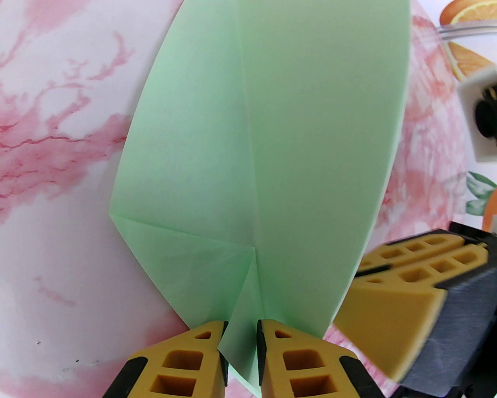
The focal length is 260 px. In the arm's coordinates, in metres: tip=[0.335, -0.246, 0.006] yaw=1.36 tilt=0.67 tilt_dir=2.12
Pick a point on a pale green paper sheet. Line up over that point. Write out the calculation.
Pale green paper sheet: at (258, 158)
Where the gripper would land: (227, 321)
Gap right in the image ~ 0.013 m
Gap up in the image ~ 0.061 m
Image right, in the arm's axes = (cos(yaw), sin(yaw)) = (cos(1.36), sin(1.36)) = (0.209, 0.978)
Image up, in the arm's axes = (-sin(yaw), cos(yaw)) = (-0.978, 0.209)
Move = gap right * image right + gap up * image up = 0.013 * (0.209, 0.978) + 0.061 * (-0.978, 0.209) = (-0.057, 0.025) m
Target = tip + move = (0.335, -0.246) + (-0.057, 0.025) = (0.278, -0.221) m
Distance to move = sqrt((-0.057)**2 + 0.025**2) = 0.062 m
Lined up already (within 0.02 m)? 0.062 >= 0.02, so no
